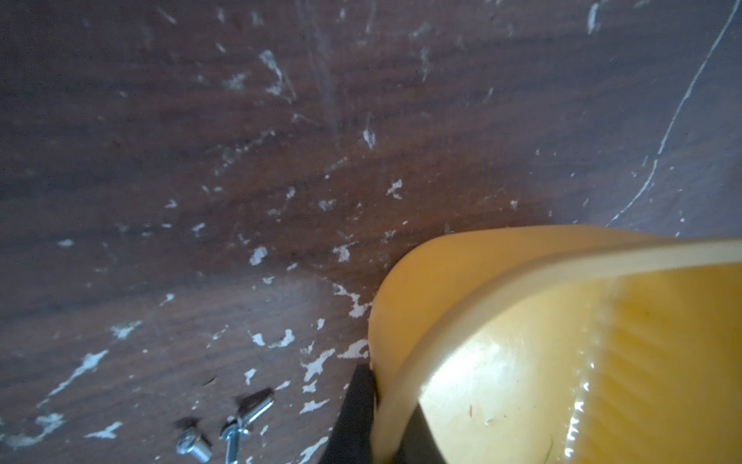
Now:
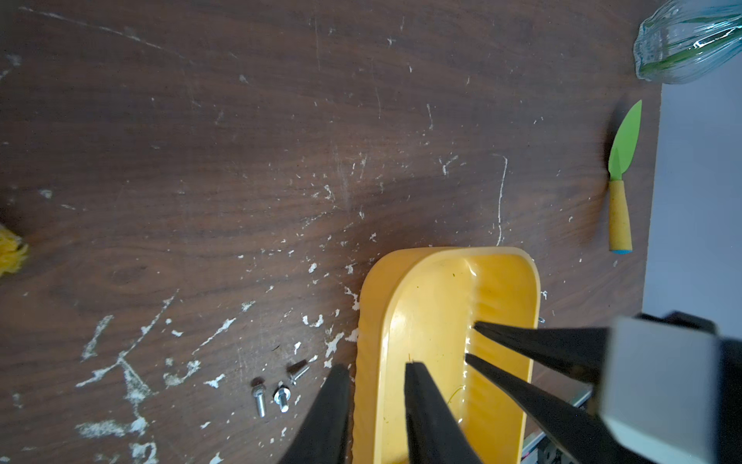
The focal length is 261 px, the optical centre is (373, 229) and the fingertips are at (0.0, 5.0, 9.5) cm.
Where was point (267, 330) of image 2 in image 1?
[183, 361]
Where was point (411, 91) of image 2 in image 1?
out of view
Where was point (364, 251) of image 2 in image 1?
[374, 219]
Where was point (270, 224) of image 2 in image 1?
[120, 165]
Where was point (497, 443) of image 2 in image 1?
out of view
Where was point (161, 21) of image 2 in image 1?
out of view
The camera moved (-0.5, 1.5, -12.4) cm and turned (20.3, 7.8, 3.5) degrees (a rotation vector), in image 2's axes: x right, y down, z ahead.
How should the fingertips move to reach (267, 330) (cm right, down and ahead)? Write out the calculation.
Match in image 1: (183, 361)
Lens distortion: small
Corrected for the turn = (183, 361) rotated by (-20.3, -7.8, -3.5) degrees = (53, 569)
Parallax in y = 569 - 330 = 239 px
Pixels from centre = 569 - 229 = 340 px
Depth = (focal length * move down - pixels from centre * move ahead) / parallax = (261 * 1.5 - 340 * (-12.4)) / 239 = (391.5 - (-4216)) / 239 = 4607.5 / 239 = 19.3 cm
Right of the camera: about -7.9 cm
Down from the camera: about 7.1 cm
From the fingertips = (right, down, depth) - fingertips = (-7.9, 7.1, 19.3) - (0.0, 5.0, 9.5) = (-7.9, 2.1, 9.8) cm
Between the fingers? no
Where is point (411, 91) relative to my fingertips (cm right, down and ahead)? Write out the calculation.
Match in image 1: out of view, so can't triangulate
Estimated depth: about 22.5 cm
Right of the camera: about 3.3 cm
Down from the camera: about -11.1 cm
From the fingertips = (right, down, depth) - fingertips = (3.3, -11.1, 22.5) - (0.0, 5.0, 9.5) = (3.3, -16.1, 13.0) cm
Between the fingers? no
